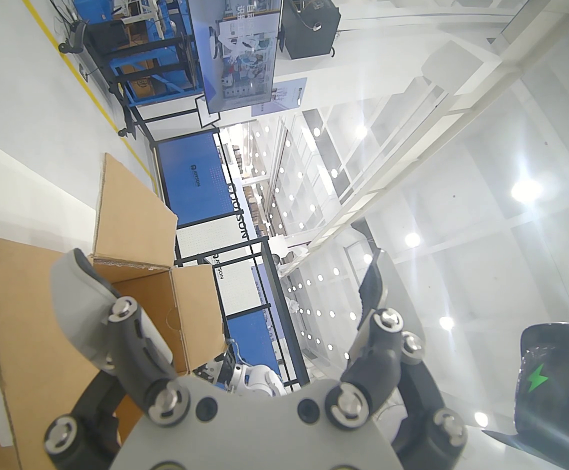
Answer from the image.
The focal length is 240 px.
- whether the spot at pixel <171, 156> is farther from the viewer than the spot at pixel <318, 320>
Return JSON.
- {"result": false}
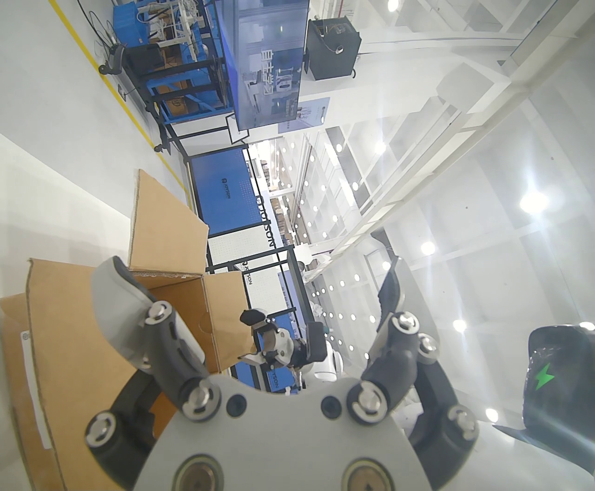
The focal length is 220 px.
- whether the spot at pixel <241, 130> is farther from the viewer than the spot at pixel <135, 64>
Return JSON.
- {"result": true}
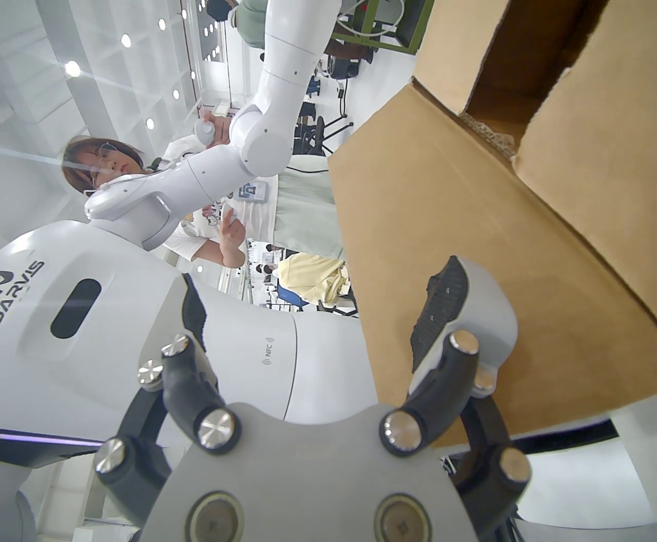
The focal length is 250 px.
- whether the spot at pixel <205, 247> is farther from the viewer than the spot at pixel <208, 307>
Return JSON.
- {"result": true}
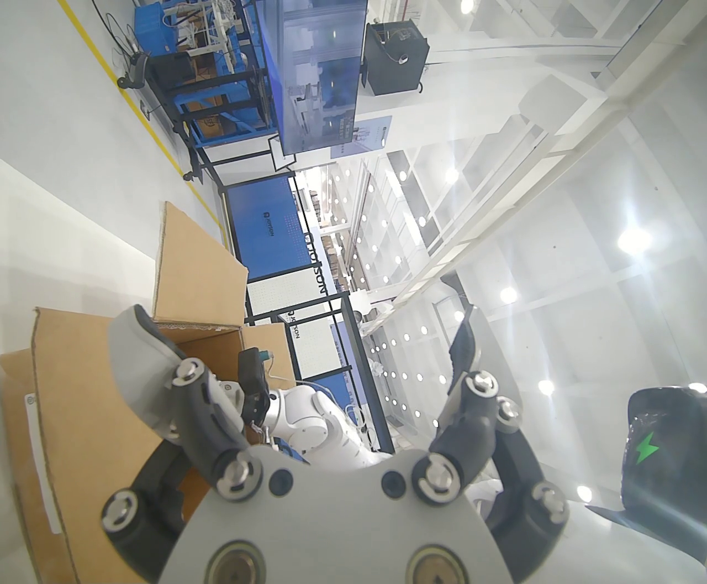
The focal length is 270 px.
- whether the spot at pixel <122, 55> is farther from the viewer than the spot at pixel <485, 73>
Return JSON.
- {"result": false}
